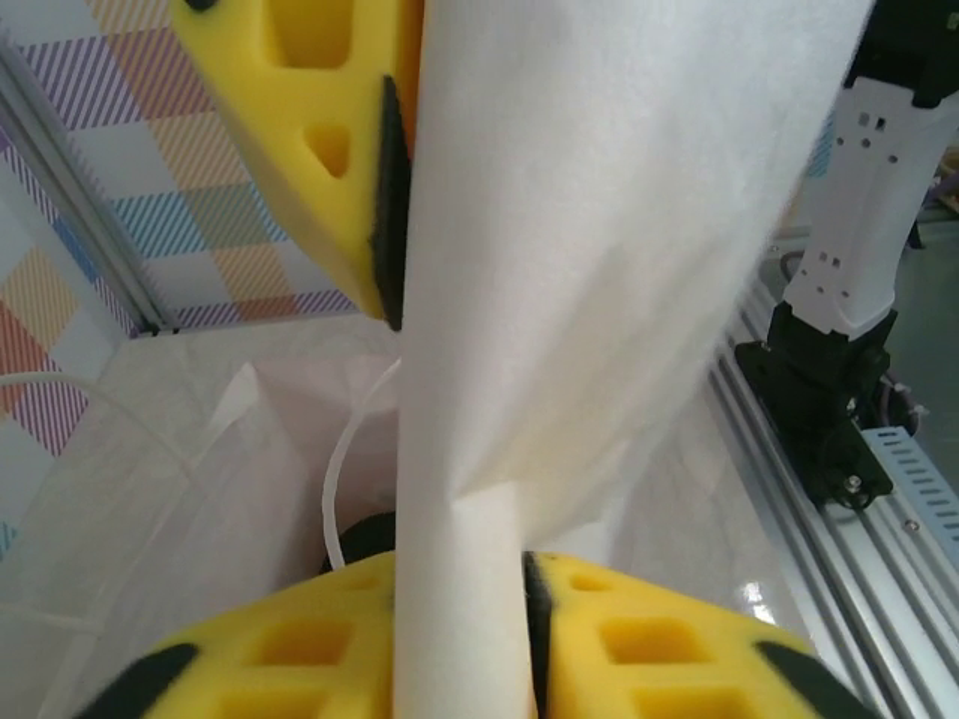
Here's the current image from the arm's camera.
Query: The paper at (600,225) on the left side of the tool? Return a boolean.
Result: false
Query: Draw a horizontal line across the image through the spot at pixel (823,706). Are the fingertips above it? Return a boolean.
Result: True.
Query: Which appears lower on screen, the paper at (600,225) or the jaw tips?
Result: In the picture, the jaw tips appear lower than the paper at (600,225).
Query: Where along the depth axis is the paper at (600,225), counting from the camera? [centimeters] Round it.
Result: 6 centimetres, roughly.
